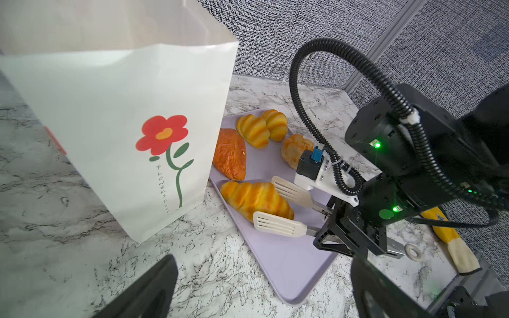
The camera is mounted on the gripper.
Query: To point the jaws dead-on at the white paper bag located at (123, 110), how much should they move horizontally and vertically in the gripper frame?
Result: 7.6 cm to the left and 6.8 cm up
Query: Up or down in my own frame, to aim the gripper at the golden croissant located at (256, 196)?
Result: down
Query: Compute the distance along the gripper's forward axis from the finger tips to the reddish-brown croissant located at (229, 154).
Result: 26.0 cm
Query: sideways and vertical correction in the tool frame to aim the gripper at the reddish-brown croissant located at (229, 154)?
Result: 5.9 cm to the left and 5.6 cm down
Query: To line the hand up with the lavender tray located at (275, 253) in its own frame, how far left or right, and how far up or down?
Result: 2.6 cm to the right and 19.5 cm down
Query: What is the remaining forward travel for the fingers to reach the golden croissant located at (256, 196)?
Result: 19.0 cm
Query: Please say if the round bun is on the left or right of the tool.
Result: right
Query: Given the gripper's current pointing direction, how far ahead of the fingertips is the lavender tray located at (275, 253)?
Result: 15.8 cm
